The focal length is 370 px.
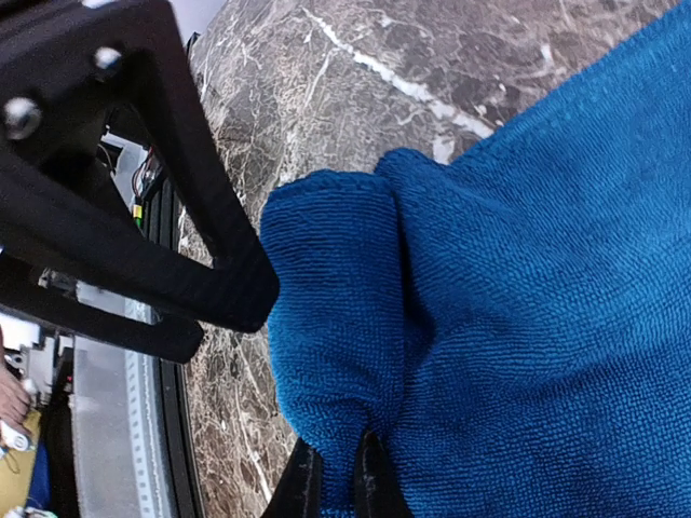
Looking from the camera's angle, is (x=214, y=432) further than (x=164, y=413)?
No

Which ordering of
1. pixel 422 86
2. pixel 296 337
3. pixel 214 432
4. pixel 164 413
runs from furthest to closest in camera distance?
1. pixel 164 413
2. pixel 214 432
3. pixel 422 86
4. pixel 296 337

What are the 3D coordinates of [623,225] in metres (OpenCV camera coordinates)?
(0.069, -0.008, 0.070)

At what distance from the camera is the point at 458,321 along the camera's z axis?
0.09 m

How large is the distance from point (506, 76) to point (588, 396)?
107mm

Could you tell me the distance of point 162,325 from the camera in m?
0.11

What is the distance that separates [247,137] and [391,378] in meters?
0.20

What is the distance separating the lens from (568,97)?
0.09m

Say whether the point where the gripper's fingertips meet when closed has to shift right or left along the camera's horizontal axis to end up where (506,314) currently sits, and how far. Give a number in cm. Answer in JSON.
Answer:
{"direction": "right", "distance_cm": 4.1}

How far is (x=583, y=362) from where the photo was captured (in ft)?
0.22

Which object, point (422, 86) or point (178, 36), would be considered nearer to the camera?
point (178, 36)

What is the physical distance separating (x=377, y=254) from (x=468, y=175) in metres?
0.04

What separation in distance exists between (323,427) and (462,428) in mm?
35

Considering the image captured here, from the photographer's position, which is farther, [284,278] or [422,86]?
[422,86]

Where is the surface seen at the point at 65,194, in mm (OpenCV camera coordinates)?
(-46, -11, 51)

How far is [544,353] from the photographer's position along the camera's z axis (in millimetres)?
74

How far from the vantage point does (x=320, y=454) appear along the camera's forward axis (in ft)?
0.25

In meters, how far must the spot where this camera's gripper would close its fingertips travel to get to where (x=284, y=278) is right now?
0.05

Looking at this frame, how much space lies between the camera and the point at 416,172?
0.11m

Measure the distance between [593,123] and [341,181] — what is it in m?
0.07

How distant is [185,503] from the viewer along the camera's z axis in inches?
7.64

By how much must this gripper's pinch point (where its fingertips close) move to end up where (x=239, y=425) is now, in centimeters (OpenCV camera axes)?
(-4.9, 3.2, 7.7)

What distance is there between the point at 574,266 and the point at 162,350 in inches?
4.82

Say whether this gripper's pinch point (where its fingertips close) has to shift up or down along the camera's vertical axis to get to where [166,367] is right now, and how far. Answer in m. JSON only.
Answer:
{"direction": "down", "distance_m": 0.027}

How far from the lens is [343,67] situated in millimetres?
179

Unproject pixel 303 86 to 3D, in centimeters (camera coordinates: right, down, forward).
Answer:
(-1.8, -10.1, 20.0)

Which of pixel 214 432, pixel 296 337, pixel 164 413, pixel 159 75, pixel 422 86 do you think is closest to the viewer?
pixel 159 75
